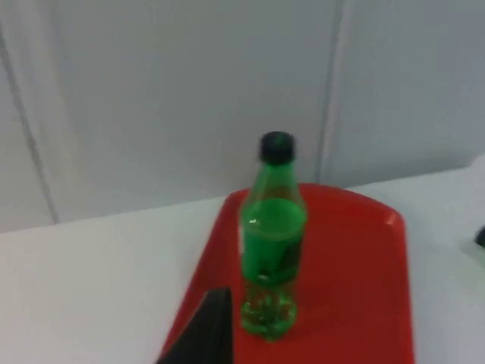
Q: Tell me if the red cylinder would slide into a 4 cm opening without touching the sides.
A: This photo doesn't show any red cylinder.
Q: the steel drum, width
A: This photo doesn't show any steel drum.
Q: How broad is the standing bottle?
A: about 5.8 cm
